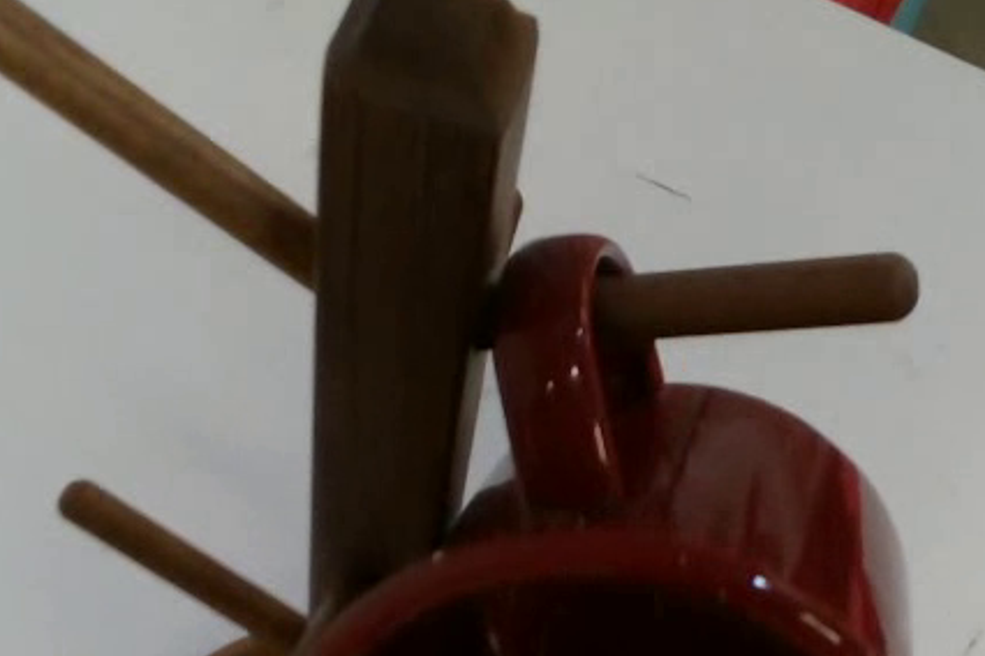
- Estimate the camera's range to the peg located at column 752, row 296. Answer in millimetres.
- The camera is 185mm from the peg located at column 752, row 296.
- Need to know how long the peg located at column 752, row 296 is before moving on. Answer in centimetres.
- My estimate is 4.3cm.
